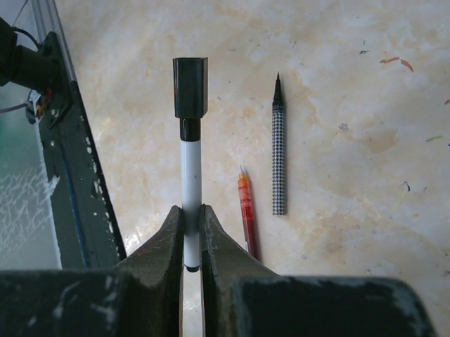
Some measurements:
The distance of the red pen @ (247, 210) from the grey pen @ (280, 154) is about 2.1 inches.
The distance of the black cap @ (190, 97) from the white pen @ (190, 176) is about 1.3 inches.
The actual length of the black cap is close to 0.9 inches.
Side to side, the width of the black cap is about 0.5 inches.
